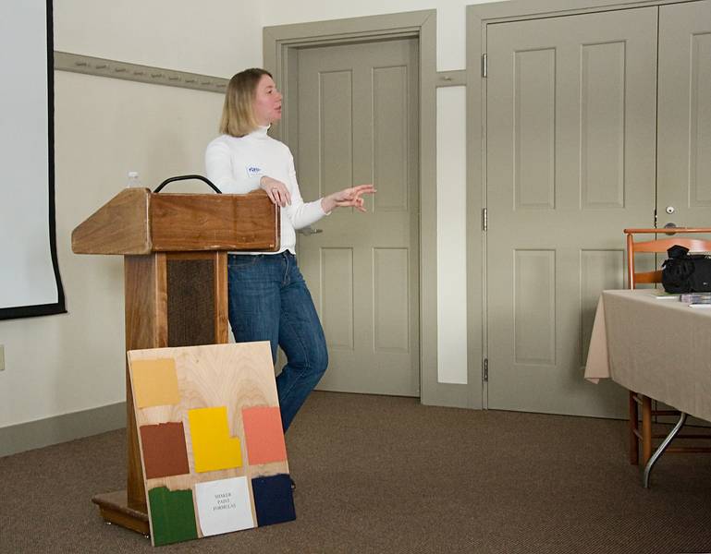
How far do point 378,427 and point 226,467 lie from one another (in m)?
1.73

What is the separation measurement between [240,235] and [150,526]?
3.20 ft

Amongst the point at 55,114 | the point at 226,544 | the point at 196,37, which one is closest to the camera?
the point at 226,544

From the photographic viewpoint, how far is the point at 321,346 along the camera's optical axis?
3273mm

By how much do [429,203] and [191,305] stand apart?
7.80ft

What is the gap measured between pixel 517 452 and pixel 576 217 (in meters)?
1.45

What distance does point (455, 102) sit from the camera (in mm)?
5008

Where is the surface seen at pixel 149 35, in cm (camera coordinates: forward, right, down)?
(471, -109, -128)

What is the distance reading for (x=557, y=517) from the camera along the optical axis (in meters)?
3.04

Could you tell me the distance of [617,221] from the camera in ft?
15.5

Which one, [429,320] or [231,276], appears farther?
[429,320]

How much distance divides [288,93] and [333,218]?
2.67 feet

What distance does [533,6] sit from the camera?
481cm

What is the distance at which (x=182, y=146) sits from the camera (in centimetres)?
488

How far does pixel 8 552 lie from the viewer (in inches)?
110

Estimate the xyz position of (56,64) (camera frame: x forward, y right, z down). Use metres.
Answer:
(4.20, -1.41, -1.00)

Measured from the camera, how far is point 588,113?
4.75m

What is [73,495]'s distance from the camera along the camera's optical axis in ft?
11.1

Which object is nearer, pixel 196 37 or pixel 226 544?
pixel 226 544

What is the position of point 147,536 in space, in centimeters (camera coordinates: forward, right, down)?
(290, -68, 85)

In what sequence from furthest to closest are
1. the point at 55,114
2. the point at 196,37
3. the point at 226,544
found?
the point at 196,37
the point at 55,114
the point at 226,544

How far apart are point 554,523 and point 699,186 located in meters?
2.31

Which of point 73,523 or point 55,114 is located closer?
point 73,523
